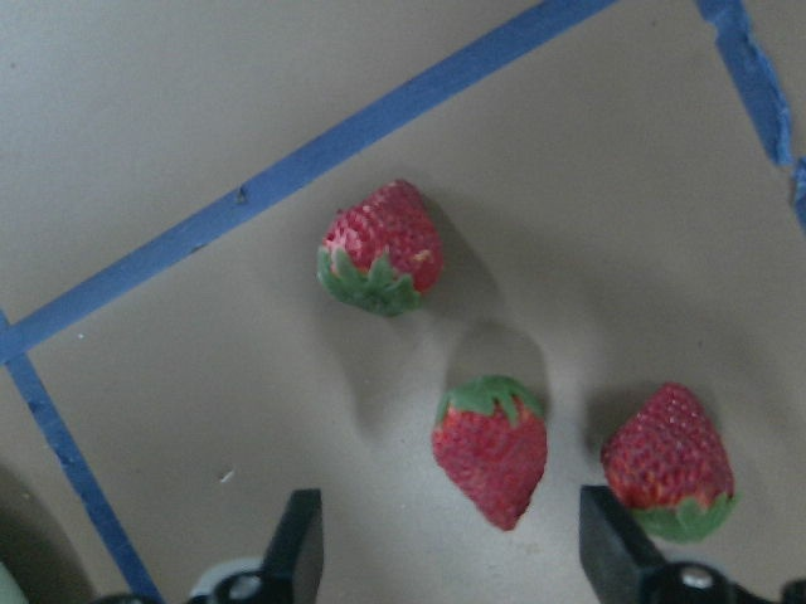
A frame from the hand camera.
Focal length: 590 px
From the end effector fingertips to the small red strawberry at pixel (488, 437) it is 3 cm.
